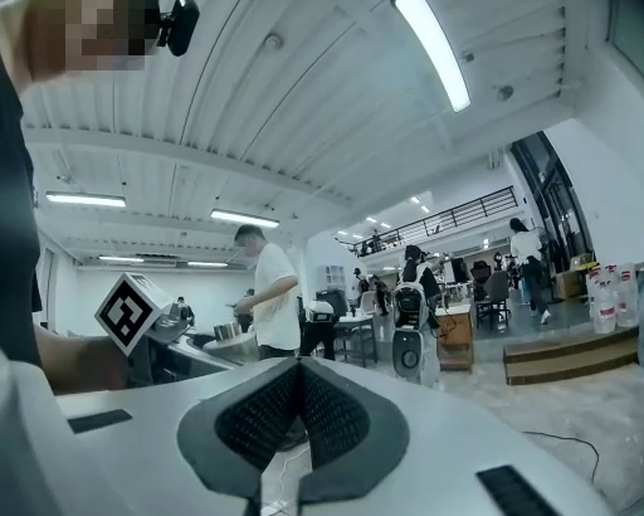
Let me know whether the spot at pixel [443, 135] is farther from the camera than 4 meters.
no
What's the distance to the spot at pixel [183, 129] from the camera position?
1.38 meters
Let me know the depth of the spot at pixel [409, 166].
2.65 meters
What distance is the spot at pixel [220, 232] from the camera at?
3.59 meters
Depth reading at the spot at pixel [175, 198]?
2.38 meters
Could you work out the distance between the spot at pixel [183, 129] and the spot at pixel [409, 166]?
2.95 meters
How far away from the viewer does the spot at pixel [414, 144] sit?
2.20 meters
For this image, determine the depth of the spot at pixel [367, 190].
3.24 meters
